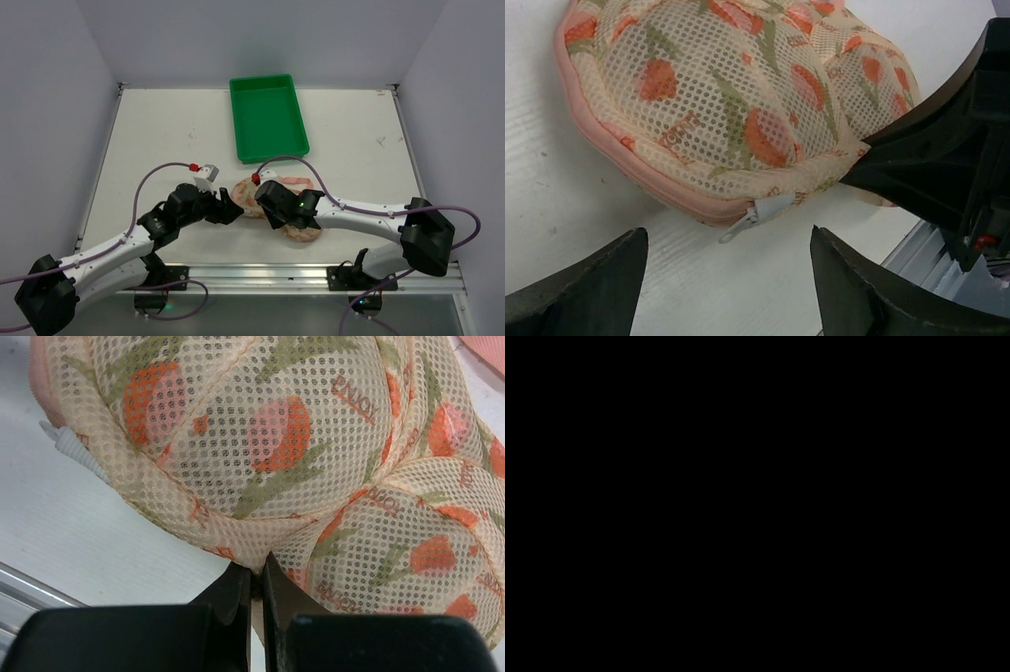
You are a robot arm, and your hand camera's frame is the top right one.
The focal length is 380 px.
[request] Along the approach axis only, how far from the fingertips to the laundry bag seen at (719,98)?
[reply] 5.2 cm forward.
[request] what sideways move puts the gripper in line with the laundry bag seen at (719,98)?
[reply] Just about 0.7 cm left.
